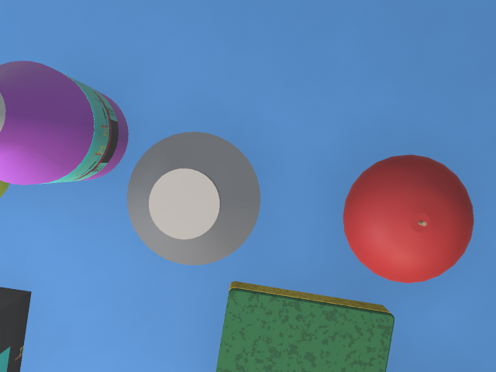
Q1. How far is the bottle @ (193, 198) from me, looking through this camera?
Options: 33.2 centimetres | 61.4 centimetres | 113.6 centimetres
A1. 33.2 centimetres

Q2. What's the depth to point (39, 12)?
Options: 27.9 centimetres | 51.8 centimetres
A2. 51.8 centimetres

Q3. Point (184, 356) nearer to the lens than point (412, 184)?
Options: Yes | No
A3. No

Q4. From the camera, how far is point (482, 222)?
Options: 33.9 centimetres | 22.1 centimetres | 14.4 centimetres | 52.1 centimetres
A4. 52.1 centimetres

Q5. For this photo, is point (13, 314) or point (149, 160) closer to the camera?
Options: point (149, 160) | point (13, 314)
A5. point (149, 160)

